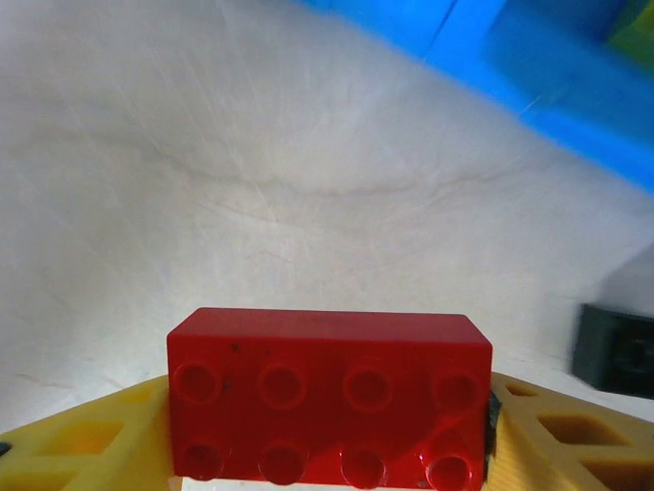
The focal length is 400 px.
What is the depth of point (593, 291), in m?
0.175
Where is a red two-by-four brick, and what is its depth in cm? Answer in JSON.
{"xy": [327, 394], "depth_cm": 7.6}
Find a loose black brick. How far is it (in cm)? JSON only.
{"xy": [613, 348], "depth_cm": 15.3}
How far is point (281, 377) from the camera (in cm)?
7.6
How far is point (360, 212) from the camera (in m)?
0.177
